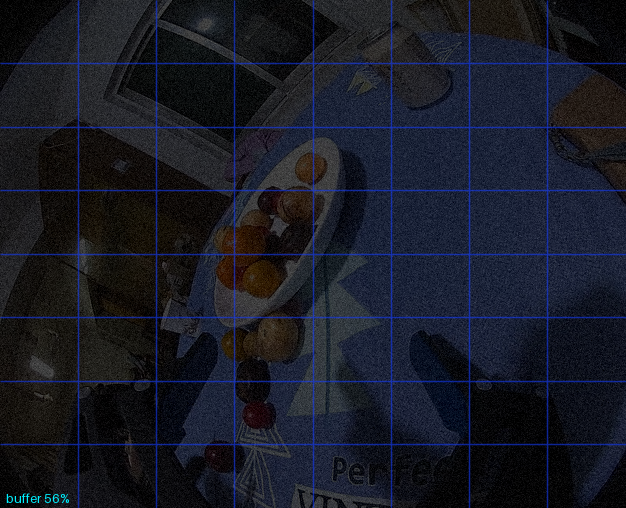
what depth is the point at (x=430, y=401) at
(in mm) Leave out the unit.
100
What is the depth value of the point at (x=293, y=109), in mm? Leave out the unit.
1155
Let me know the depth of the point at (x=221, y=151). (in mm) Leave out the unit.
1378
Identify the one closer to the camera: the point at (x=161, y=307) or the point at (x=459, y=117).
point at (x=459, y=117)
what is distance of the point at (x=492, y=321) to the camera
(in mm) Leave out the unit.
92
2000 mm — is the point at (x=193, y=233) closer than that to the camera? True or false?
True.
